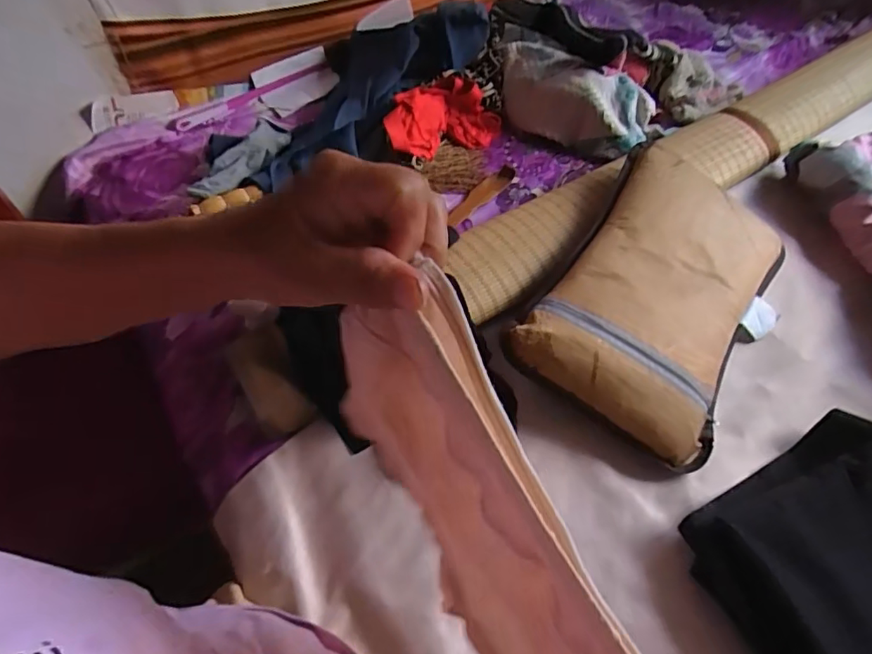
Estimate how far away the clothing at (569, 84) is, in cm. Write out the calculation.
Endpoints: (502, 52), (655, 114)
True size ≈ 29.0 cm
Apparent size = √((655 − 502)² + (114 − 52)²) = 165 px
Focal length ≈ 530 px
Depth = focal length × true size / apparent size = 530 × 29.0 / 165 = 93.2 cm
